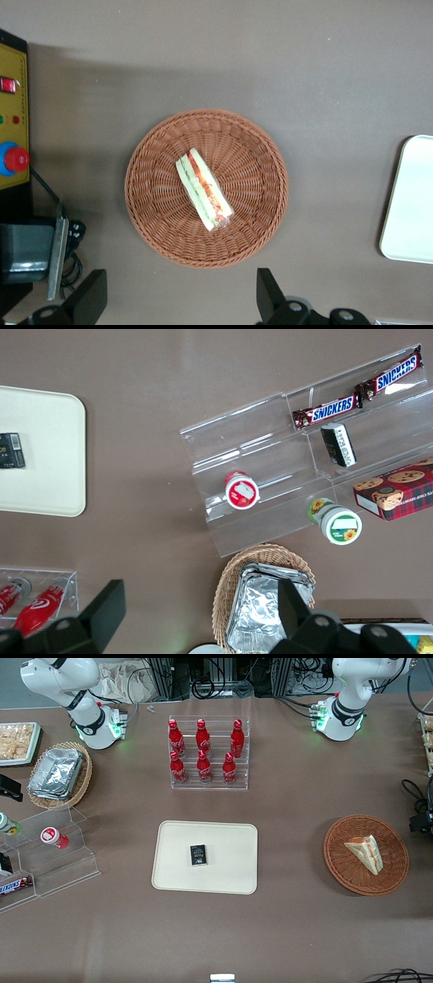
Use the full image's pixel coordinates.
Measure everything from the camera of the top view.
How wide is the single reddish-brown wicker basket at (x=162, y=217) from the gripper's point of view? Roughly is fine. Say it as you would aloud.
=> Eleven inches
